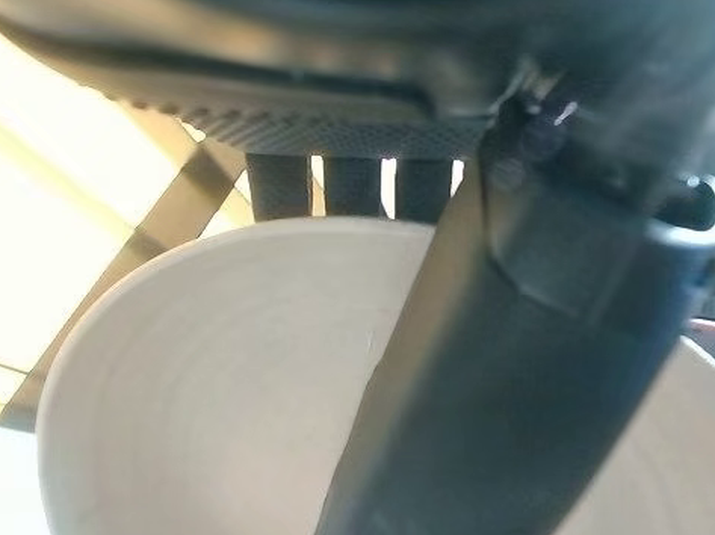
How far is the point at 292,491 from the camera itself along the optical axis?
150 mm

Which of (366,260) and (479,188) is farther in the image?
(366,260)

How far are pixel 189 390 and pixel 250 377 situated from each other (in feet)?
0.061

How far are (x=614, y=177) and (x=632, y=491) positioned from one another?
0.092 m

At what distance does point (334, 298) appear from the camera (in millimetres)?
110

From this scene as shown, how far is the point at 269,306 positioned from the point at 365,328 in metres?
0.024

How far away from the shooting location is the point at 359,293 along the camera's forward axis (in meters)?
0.106

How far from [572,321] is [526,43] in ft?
0.109

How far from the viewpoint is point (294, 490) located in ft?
0.491

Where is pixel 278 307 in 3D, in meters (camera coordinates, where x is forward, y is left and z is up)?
(0.118, 0.019, -0.010)

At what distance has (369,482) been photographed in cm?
8.0

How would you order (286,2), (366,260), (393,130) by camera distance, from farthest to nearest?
(366,260) → (393,130) → (286,2)

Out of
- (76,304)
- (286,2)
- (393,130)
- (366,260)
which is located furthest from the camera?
(76,304)

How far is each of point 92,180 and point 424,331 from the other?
2.671 ft

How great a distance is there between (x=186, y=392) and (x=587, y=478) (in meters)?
0.110

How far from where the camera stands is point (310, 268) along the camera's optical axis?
0.104 m

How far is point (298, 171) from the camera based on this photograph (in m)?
0.112

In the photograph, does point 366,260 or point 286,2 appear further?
point 366,260

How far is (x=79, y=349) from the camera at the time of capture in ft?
0.420

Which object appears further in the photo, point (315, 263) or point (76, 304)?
point (76, 304)

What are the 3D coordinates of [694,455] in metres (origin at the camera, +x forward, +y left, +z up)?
(0.090, -0.074, -0.042)

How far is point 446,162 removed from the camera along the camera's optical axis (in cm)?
11.2

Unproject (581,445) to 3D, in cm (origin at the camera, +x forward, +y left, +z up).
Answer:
(6.5, -3.4, -2.7)
